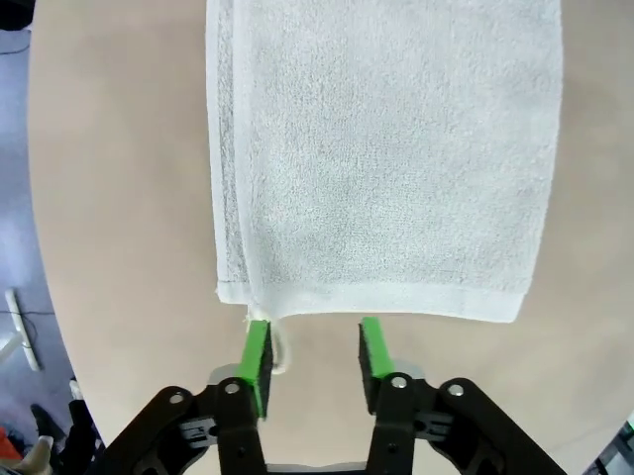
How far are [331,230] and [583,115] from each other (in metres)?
0.166

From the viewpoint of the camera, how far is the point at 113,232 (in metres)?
0.190

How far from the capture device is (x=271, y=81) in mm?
159

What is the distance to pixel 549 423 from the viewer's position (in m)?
0.263

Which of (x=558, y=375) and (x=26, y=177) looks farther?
(x=26, y=177)

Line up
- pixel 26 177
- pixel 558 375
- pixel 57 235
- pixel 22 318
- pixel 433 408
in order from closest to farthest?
pixel 433 408 → pixel 57 235 → pixel 558 375 → pixel 26 177 → pixel 22 318

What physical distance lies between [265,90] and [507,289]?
0.597ft

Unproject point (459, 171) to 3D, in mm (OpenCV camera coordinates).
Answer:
(75, -38, 175)

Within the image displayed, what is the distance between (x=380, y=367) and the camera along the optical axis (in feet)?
0.381

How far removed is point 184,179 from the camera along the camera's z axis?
6.99 inches

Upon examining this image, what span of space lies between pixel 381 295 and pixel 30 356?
1.980 m

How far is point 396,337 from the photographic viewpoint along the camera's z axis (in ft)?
0.709

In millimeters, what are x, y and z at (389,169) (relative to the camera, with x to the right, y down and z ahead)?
(37, -37, 175)

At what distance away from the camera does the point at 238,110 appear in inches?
6.45

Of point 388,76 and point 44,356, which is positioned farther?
point 44,356

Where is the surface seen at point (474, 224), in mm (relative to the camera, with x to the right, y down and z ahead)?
(88, -11, 186)

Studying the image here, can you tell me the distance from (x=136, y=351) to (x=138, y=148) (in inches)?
5.58

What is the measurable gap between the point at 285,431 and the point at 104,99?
0.853ft

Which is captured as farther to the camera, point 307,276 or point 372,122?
point 307,276

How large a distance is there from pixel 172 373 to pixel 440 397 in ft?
0.651

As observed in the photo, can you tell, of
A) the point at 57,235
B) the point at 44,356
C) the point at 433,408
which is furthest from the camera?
the point at 44,356

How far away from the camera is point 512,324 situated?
214 millimetres

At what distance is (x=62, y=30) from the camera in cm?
14.1
